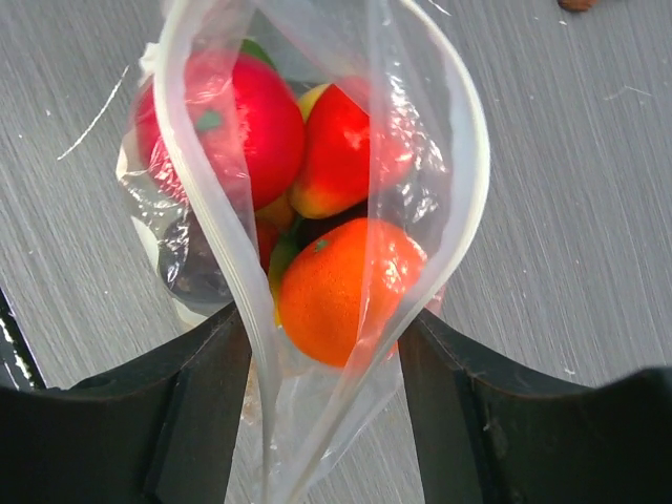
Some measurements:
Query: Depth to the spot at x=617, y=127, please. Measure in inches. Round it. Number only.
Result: 15
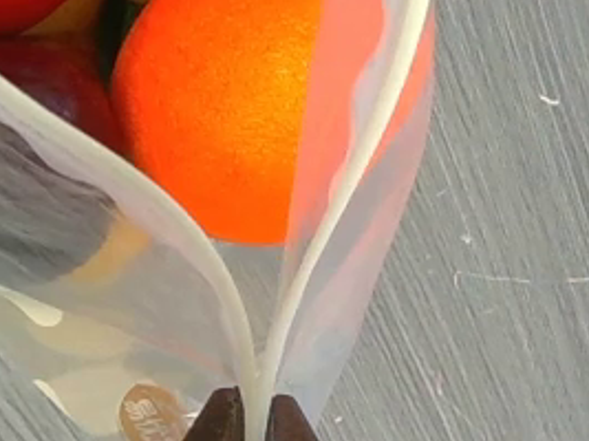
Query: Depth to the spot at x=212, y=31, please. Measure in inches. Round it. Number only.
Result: 7
